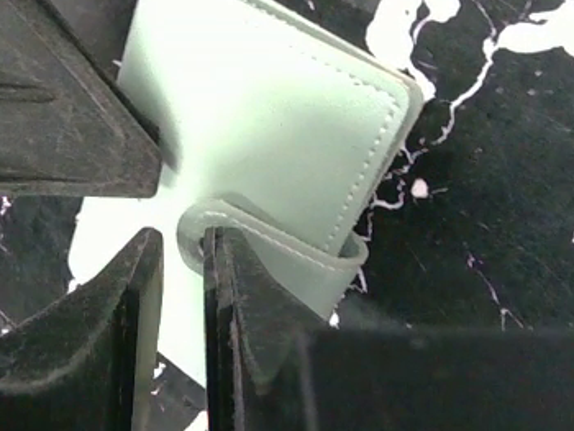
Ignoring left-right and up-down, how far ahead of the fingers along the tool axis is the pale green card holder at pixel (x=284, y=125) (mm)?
17

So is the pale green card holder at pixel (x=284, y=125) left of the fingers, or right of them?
right

